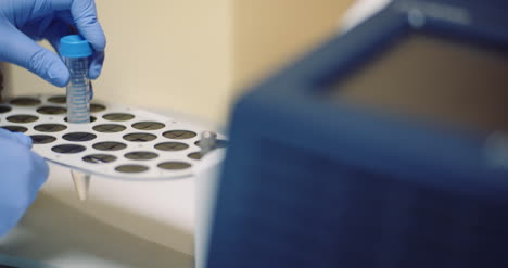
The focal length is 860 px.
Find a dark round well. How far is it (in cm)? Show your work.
Location: (99, 158)
Edge pixels: (83, 158), (115, 157)
Apparent size = √((115 − 83)² + (158 − 157)²) = 32 px
True size ≈ 2.1 cm
Depth = focal length × true size / apparent size = 860 × 2.1 / 32 = 56.4 cm
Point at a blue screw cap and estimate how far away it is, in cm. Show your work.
Location: (74, 47)
Edge pixels: (60, 43), (91, 50)
Apparent size = √((91 − 60)² + (50 − 43)²) = 32 px
True size ≈ 2.2 cm
Depth = focal length × true size / apparent size = 860 × 2.2 / 32 = 59.1 cm
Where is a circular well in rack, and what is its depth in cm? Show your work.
Location: (68, 149)
Edge pixels: (51, 149), (86, 149)
Apparent size = 86 − 51 = 35 px
True size ≈ 2.3 cm
Depth = focal length × true size / apparent size = 860 × 2.3 / 35 = 56.5 cm
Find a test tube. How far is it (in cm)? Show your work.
Location: (77, 93)
Edge pixels: (75, 35), (81, 200)
Apparent size = √((81 − 75)² + (200 − 35)²) = 165 px
True size ≈ 11.5 cm
Depth = focal length × true size / apparent size = 860 × 11.5 / 165 = 59.9 cm
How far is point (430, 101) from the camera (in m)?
0.318
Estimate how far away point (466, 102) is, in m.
0.318
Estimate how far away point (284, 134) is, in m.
0.309
